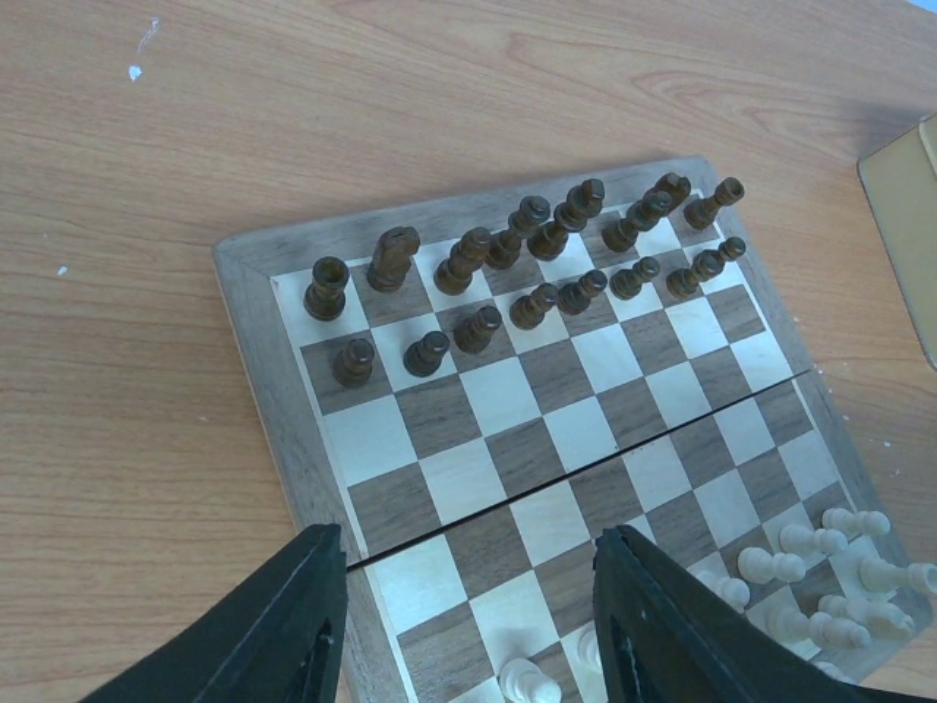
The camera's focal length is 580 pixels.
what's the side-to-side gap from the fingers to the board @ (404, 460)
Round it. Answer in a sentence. Laterally, the board @ (404, 460) lies away from the gripper tips by 0.03 meters left.
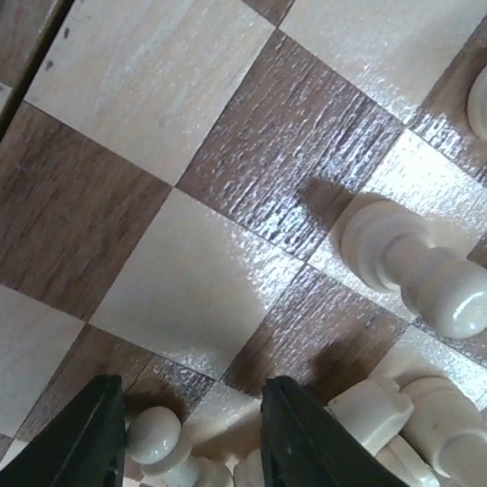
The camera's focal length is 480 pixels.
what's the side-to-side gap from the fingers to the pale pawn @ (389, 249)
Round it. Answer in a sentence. Laterally, the pale pawn @ (389, 249) lies away from the gripper tips by 0.03 meters right.
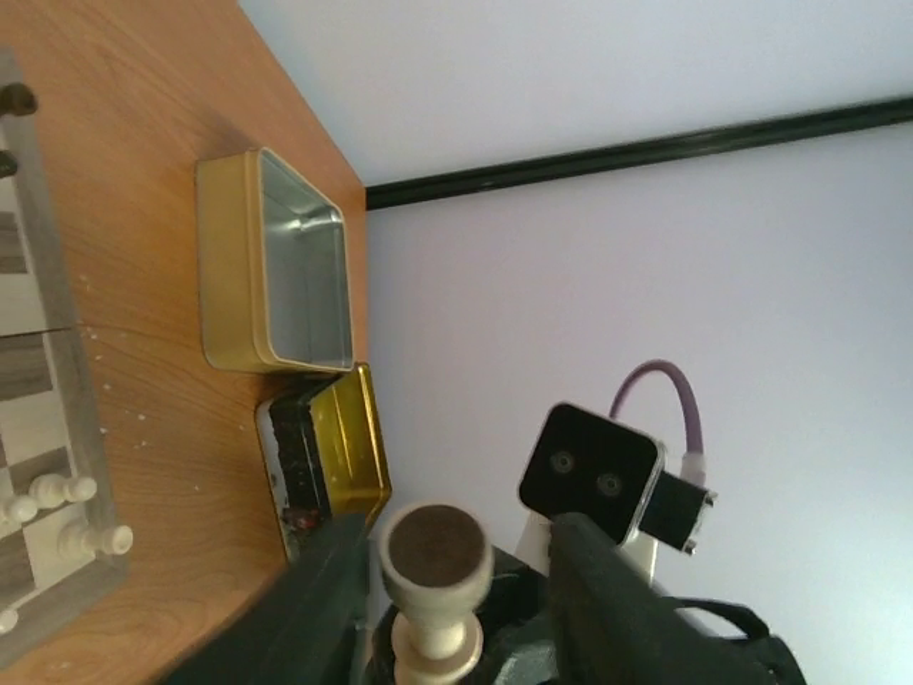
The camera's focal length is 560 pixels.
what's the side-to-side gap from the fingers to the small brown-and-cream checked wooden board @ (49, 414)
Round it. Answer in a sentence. Laterally, the small brown-and-cream checked wooden board @ (49, 414) lies away from the gripper tips by 0.20 meters left.
